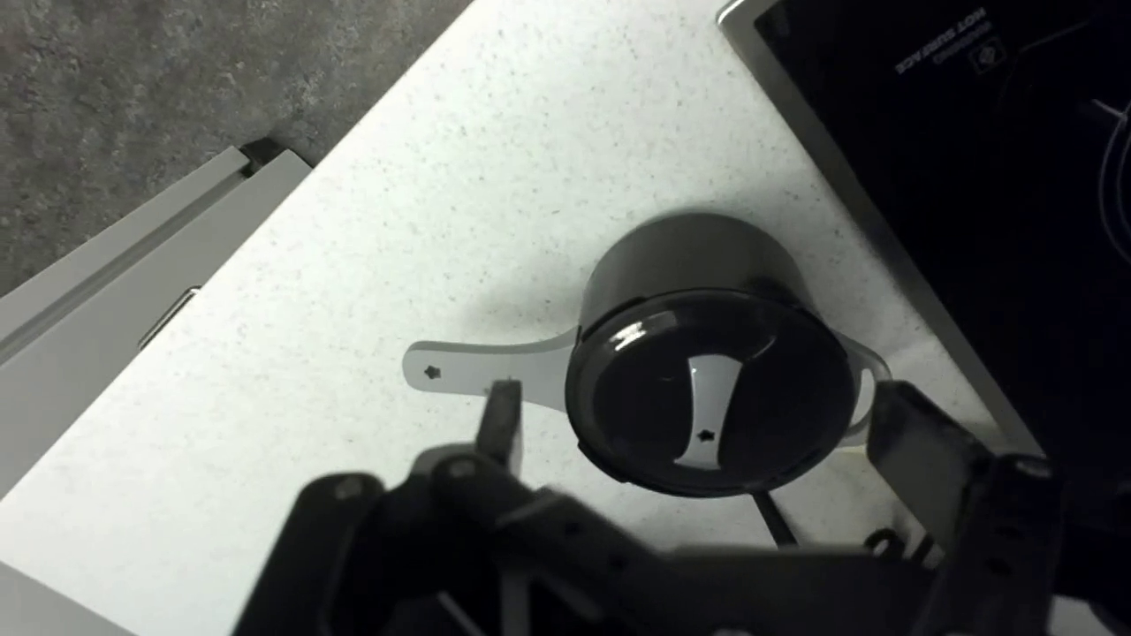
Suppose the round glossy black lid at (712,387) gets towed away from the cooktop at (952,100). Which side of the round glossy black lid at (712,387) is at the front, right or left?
left
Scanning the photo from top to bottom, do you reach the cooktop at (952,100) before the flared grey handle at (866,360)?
yes
